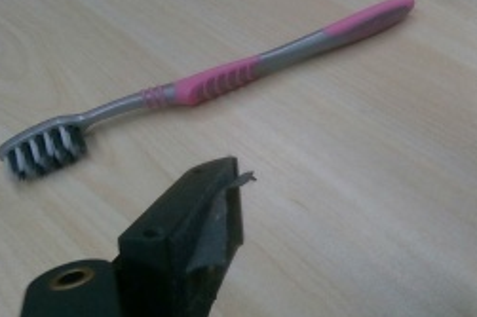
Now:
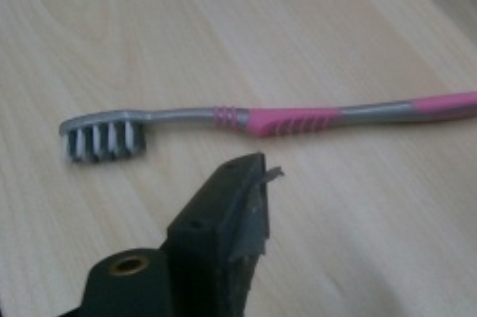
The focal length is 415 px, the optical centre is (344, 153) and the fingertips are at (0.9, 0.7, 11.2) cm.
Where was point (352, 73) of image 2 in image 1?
[264, 28]
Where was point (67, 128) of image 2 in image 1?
[5, 150]
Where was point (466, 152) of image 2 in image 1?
[396, 61]
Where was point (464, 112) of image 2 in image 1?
[377, 26]
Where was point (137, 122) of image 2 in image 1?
[71, 125]
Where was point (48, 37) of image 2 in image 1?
out of view
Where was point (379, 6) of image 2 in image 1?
out of view
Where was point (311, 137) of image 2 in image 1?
[241, 91]
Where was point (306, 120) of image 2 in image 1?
[229, 74]
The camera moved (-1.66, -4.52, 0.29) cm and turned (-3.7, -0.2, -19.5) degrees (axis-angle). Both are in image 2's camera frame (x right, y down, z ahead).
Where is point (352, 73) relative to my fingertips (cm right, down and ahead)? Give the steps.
In image 1: (264, 28)
Lens distortion: small
Corrected for the turn = (264, 28) rotated by (3.7, 0.2, 19.5) degrees = (316, -21)
Parallax in y = -21 - 73 = -94 px
Pixels from centre = -21 - 153 = -174 px
Depth = (focal length · move down - pixels from centre · move ahead) / parallax = (415 · (-4.52) - (-174) · 0.29) / (-94) = (-1875.8 - (-50.46)) / (-94) = -1825.34 / (-94) = 19.4 cm
Right of the camera = (x - centre x) · depth / focal length = (352 - 344) · 19.4 / 415 = 0.4 cm
Down from the camera = (y - centre y) · depth / focal length = (73 - 153) · 19.4 / 415 = -3.7 cm
From the fingertips = (right, down, depth) - fingertips = (0.4, -3.7, 19.4) - (0.9, 0.7, 11.2) = (-0.5, -4.4, 8.2) cm
Would closing now pinch that exact spot? no
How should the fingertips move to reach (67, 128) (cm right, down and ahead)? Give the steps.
In image 1: (5, 150)
Lens distortion: small
Corrected for the turn = (5, 150) rotated by (3.7, 0.2, 19.5) degrees = (29, 10)
Parallax in y = 10 - 128 = -118 px
Pixels from centre = 10 - 153 = -143 px
Depth = (focal length · move down - pixels from centre · move ahead) / parallax = (415 · (-4.52) - (-143) · 0.29) / (-118) = (-1875.8 - (-41.47)) / (-118) = -1834.33 / (-118) = 15.5 cm
Right of the camera ≈ -10.5 cm
Down from the camera ≈ -1.0 cm
From the fingertips = (right, down, depth) - fingertips = (-10.5, -1.0, 15.5) - (0.9, 0.7, 11.2) = (-11.4, -1.7, 4.3) cm
Would closing now pinch that exact spot? no
